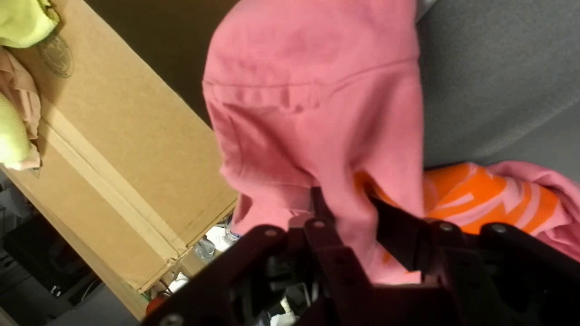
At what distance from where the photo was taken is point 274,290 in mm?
120

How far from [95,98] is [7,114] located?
0.360 ft

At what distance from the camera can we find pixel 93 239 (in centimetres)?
48.9

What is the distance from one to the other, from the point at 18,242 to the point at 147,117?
2.430m

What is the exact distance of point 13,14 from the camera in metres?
0.294

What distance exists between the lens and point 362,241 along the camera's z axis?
14.5 centimetres

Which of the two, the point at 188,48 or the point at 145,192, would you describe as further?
the point at 145,192

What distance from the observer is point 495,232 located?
11.7 centimetres

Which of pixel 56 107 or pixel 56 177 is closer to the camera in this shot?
pixel 56 107

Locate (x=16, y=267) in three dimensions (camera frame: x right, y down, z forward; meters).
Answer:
(-2.112, 0.789, 2.554)

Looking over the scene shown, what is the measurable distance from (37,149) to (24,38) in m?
0.177

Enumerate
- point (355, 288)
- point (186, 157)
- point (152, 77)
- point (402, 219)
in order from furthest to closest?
point (186, 157) → point (152, 77) → point (402, 219) → point (355, 288)

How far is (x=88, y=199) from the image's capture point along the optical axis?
1.445 ft

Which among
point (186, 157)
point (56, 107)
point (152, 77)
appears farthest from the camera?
point (56, 107)

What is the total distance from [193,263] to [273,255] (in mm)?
880

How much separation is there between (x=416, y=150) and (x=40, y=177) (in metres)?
0.524

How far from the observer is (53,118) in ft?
1.255

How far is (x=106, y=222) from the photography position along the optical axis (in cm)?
44.8

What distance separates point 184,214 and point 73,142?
0.530 ft

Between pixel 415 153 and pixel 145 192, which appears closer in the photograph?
pixel 415 153

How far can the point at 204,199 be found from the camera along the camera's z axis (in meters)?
0.337

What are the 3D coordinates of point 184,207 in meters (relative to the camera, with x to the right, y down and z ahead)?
(-0.115, 0.046, 0.357)

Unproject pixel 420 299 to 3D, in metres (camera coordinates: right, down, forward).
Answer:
(0.035, 0.037, 0.091)
